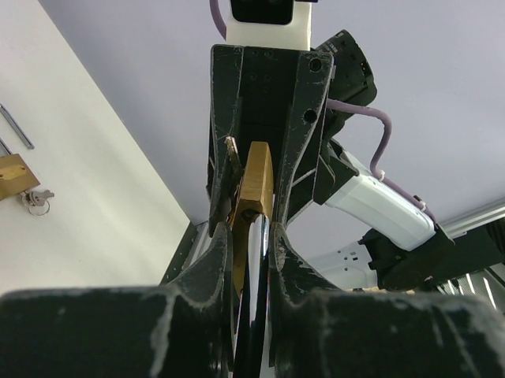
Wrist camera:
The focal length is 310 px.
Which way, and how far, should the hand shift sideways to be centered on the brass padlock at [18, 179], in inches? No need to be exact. Left by 11 in.
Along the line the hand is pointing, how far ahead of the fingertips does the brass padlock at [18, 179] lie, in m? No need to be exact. 0.16 m.
